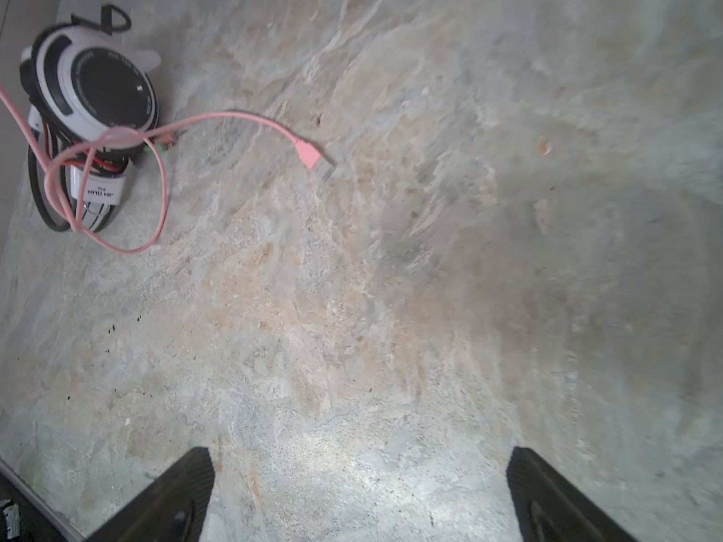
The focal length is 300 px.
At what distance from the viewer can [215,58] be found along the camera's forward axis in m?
0.35

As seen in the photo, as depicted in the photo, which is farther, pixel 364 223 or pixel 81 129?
pixel 81 129

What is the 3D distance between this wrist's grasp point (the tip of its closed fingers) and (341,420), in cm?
13.8

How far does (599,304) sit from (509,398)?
0.07 metres

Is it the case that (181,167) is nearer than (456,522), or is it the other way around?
(456,522)

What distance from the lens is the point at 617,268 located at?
0.17 m

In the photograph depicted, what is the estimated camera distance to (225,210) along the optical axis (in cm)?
30.4

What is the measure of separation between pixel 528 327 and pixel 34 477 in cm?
59.6

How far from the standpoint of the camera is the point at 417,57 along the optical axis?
245mm

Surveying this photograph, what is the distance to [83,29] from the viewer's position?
30.0 cm

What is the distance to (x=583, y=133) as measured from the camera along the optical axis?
190 millimetres

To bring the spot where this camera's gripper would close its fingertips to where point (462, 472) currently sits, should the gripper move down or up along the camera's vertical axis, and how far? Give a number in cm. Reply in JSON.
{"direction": "down", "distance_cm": 6.1}

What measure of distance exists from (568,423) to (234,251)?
0.28 m

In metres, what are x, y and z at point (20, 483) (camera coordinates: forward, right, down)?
(0.376, -0.452, 0.262)

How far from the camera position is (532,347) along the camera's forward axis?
0.18m

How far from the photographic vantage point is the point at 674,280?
161 millimetres

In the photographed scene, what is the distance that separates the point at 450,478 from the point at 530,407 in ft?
0.21

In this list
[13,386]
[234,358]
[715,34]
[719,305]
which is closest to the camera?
[719,305]

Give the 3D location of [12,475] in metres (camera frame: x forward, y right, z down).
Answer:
(0.388, -0.475, 0.260)

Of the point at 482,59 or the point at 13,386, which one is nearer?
the point at 482,59

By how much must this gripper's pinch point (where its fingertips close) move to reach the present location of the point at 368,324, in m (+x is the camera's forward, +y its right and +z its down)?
(0.133, 0.007, -0.019)

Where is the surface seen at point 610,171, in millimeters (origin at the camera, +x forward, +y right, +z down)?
(181, 142, -52)

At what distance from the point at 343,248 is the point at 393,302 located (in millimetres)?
58

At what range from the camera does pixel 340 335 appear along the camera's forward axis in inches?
9.11

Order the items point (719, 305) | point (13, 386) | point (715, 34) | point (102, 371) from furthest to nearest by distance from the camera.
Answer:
point (13, 386)
point (102, 371)
point (715, 34)
point (719, 305)

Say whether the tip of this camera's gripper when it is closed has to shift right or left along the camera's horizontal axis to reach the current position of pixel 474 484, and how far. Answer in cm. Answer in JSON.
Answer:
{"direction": "right", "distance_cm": 7.1}
